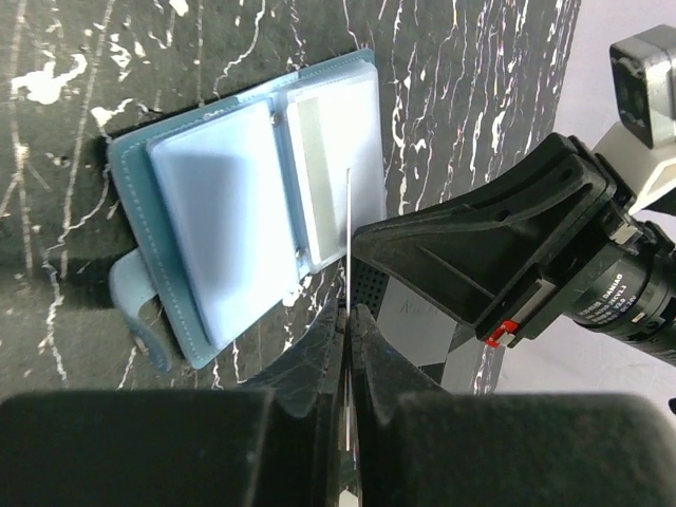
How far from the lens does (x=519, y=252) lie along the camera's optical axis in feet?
0.725

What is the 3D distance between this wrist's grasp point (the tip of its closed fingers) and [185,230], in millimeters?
71

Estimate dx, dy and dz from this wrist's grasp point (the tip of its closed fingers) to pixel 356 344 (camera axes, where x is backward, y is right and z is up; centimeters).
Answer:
(4.5, 0.1, -0.2)

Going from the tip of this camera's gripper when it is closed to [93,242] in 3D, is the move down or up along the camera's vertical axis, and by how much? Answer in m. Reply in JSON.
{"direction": "up", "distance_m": 0.023}

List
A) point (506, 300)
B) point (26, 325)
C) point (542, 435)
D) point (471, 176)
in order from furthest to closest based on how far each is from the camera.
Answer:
point (471, 176)
point (506, 300)
point (26, 325)
point (542, 435)

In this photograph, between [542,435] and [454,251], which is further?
[454,251]

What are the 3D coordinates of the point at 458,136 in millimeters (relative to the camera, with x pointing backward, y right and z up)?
(-382, 102, 98)

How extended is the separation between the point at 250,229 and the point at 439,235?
9.5cm

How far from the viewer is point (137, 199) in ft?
0.524

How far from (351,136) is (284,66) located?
48 millimetres

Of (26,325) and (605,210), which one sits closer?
(26,325)

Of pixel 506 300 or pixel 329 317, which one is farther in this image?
pixel 506 300

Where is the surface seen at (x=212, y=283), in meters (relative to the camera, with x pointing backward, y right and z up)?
(-0.191, -0.052, -0.013)

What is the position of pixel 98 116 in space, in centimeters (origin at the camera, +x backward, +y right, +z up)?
(-15.1, -7.8, 4.5)

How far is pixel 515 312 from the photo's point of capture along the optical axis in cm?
22.3

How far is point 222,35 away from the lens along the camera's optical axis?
0.180 metres

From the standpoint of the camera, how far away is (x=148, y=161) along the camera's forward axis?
15.8cm

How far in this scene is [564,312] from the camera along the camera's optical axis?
0.747ft

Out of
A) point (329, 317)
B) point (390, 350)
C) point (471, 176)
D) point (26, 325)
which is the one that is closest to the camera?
point (390, 350)

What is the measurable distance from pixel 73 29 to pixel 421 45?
0.221 meters

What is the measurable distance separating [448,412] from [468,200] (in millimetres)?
218

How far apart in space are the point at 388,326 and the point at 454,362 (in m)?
0.175

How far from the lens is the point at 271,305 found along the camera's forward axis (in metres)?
0.227

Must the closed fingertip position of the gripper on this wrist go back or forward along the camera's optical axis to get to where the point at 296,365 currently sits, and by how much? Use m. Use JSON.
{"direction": "back", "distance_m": 0.058}

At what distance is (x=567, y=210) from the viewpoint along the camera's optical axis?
0.200 m

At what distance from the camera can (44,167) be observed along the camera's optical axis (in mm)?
142
